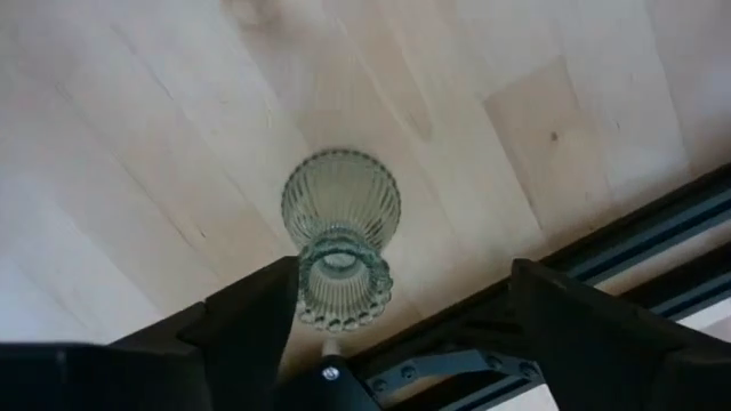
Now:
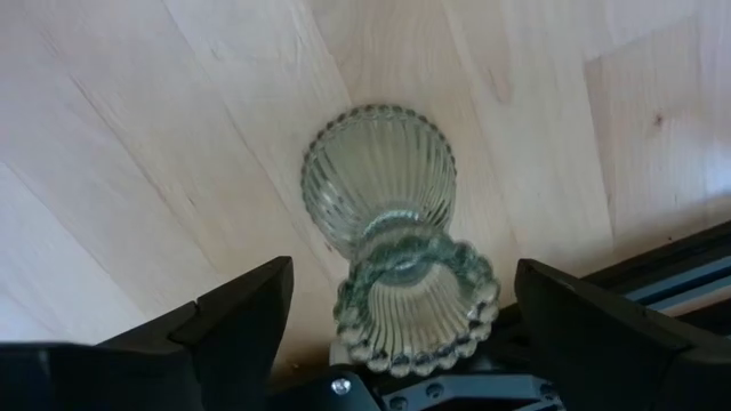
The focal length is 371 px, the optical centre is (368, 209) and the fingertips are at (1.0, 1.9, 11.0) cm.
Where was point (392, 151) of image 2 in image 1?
[342, 182]
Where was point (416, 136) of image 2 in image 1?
[360, 170]
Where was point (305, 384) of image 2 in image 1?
[300, 374]
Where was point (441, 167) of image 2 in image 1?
[383, 191]
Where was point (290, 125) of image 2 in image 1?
[270, 173]
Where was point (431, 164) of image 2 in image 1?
[374, 190]
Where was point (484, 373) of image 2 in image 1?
[445, 353]
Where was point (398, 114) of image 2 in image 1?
[346, 156]
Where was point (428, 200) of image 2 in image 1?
[369, 217]
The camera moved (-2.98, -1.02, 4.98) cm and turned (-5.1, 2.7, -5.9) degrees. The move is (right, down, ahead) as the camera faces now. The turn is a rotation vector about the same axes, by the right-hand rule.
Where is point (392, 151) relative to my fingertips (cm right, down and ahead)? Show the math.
Match in image 1: (342, 182)
Lens distortion: small
Without the rotation = (342, 182) rotated by (5.1, -2.7, 5.9) degrees = (329, 145)
Parallax in x = 329 - 392 = -63 px
Pixels from centre = 329 - 368 = -39 px
Depth = (focal length * move right - pixels from centre * move ahead) / parallax = (371 * (-2.98) - (-39) * 4.98) / (-63) = (-1105.58 - (-194.22)) / (-63) = -911.36 / (-63) = 14.5 cm
Right of the camera = (x - centre x) * depth / focal length = (392 - 368) * 14.5 / 371 = 0.9 cm
Down from the camera = (y - centre y) * depth / focal length = (151 - 209) * 14.5 / 371 = -2.3 cm
From the fingertips = (right, down, depth) - fingertips = (0.9, -2.3, 14.5) - (1.0, 1.9, 11.0) = (-0.1, -4.2, 3.5) cm
Between the fingers? no
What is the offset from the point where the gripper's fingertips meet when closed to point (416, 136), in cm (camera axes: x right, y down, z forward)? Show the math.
Match in image 1: (360, 170)
Lens distortion: small
Without the rotation = (360, 170) rotated by (5.1, -2.7, 5.9) degrees = (348, 135)
Parallax in x = 348 - 416 = -68 px
Pixels from centre = 348 - 368 = -20 px
Depth = (focal length * move right - pixels from centre * move ahead) / parallax = (371 * (-2.98) - (-20) * 4.98) / (-68) = (-1105.58 - (-99.6)) / (-68) = -1005.98 / (-68) = 14.8 cm
Right of the camera = (x - centre x) * depth / focal length = (416 - 368) * 14.8 / 371 = 1.9 cm
Down from the camera = (y - centre y) * depth / focal length = (136 - 209) * 14.8 / 371 = -2.9 cm
From the fingertips = (right, down, depth) - fingertips = (1.9, -2.9, 14.8) - (1.0, 1.9, 11.0) = (0.9, -4.8, 3.8) cm
Between the fingers? no
